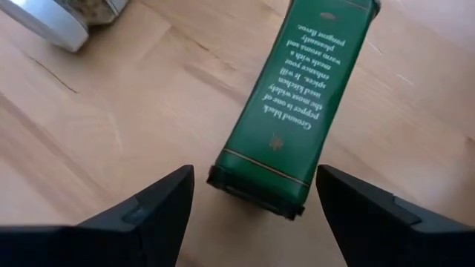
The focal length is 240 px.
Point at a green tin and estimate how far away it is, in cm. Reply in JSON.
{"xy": [263, 170], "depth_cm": 7.0}
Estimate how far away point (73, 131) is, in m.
0.132
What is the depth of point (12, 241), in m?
0.035
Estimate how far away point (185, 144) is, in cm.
13.0
